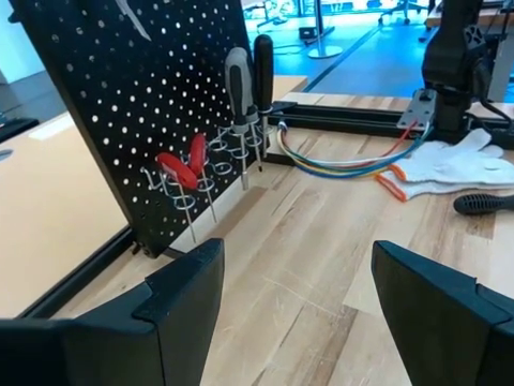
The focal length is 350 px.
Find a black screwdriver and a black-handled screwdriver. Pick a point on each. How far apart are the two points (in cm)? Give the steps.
Black screwdriver: pixel (262, 44), depth: about 47.2 cm
Black-handled screwdriver: pixel (474, 204), depth: about 44.2 cm
Offset across the image: about 34.9 cm
Depth offset = 47.2 - 44.2 = 3.0 cm
Distance = sqrt(offset across the image^2 + depth offset^2) = sqrt(34.9^2 + 3.0^2) = 35.0 cm
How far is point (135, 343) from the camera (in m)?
0.052
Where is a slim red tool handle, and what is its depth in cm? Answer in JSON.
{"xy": [170, 162], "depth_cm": 40.9}
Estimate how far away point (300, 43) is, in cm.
434.5
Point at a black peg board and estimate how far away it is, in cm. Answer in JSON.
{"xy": [139, 85], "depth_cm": 38.3}
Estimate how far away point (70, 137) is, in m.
0.965
